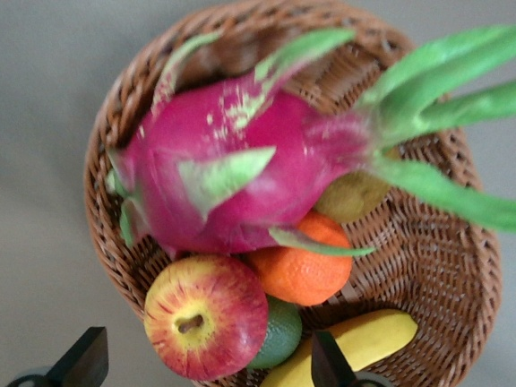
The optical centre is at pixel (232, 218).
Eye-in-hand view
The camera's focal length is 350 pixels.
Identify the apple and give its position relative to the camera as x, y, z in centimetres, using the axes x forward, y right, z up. (18.6, -1.3, -5.2)
